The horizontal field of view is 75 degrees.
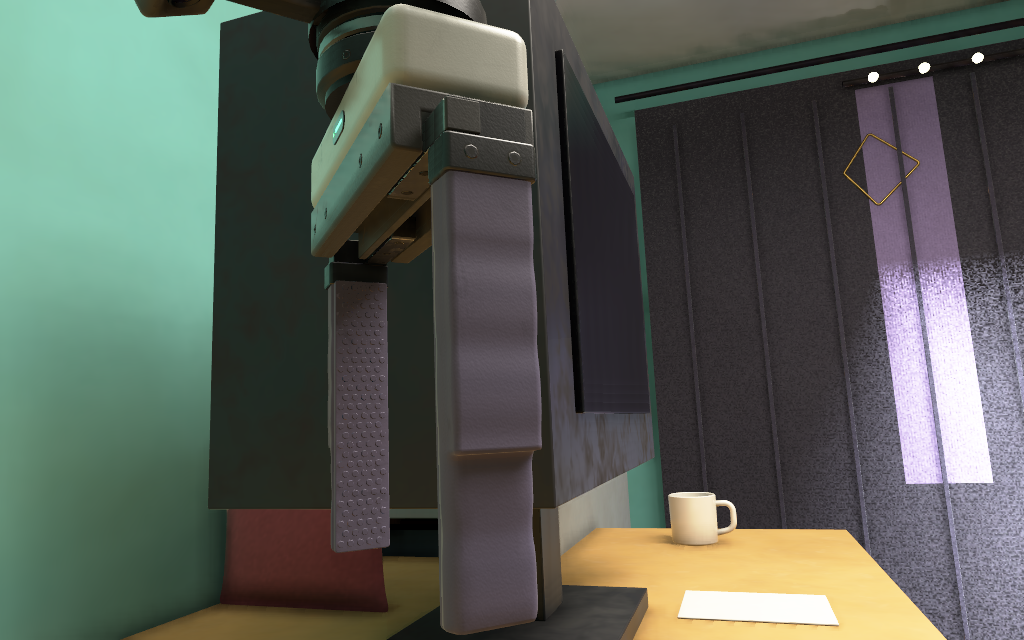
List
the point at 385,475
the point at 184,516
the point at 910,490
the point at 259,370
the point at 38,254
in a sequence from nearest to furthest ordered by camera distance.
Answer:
the point at 385,475
the point at 259,370
the point at 38,254
the point at 184,516
the point at 910,490

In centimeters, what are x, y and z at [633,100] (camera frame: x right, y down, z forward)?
(53.2, -96.1, 292.9)

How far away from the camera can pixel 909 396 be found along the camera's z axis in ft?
7.637

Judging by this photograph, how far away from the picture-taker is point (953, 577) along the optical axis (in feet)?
7.277

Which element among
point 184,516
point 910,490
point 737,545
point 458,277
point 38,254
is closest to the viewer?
point 458,277

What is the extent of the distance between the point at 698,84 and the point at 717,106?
0.381ft

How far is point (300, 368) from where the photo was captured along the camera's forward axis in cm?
58.1

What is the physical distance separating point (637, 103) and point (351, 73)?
288.1 centimetres

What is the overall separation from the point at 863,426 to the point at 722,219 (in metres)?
0.910

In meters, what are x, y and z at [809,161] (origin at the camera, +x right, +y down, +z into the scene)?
(1.128, -0.601, 2.536)

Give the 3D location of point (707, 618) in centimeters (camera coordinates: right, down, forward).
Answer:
(23.5, 35.9, 80.4)

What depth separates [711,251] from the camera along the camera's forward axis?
2.609 m

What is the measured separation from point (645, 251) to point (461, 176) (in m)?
2.585

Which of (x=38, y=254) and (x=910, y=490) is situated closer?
(x=38, y=254)

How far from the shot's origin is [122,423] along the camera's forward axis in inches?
33.96

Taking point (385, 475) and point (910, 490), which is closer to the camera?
point (385, 475)

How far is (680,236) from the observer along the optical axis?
265.5 cm

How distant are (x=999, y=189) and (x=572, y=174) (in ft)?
7.823

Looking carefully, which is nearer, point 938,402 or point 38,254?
point 38,254

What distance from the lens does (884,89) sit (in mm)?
2485

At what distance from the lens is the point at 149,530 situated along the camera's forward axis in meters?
0.887

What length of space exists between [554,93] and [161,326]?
65.6 centimetres

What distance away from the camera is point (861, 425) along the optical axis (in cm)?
236.3
